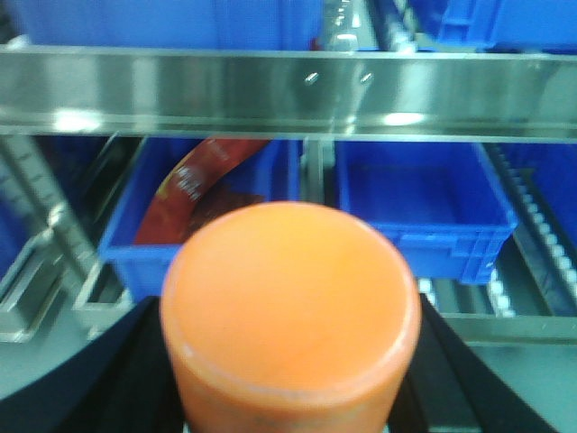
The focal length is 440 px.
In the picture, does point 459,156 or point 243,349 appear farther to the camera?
point 459,156

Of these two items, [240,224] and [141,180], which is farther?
[141,180]

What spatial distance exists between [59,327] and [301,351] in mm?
1150

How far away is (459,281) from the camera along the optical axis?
948 millimetres

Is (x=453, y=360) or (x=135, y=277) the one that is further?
(x=135, y=277)

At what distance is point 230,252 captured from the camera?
0.297 ft

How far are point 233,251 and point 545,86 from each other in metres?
0.491

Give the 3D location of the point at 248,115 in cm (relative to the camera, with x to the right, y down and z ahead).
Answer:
(-3.2, -8.8, 48.9)

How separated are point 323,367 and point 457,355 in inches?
1.17

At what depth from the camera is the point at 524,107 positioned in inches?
19.00

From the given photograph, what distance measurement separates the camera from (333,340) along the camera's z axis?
0.076m

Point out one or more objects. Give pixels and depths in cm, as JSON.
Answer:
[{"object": "orange cylinder", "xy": [289, 307], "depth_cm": 8.1}]

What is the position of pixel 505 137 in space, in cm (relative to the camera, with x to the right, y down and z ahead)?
(25.5, -6.6, 50.3)

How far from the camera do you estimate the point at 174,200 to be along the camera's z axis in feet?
3.036

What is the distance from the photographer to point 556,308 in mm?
951

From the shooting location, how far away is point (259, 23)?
433 mm

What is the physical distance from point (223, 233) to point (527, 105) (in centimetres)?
48.8

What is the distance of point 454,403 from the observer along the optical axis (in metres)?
0.074
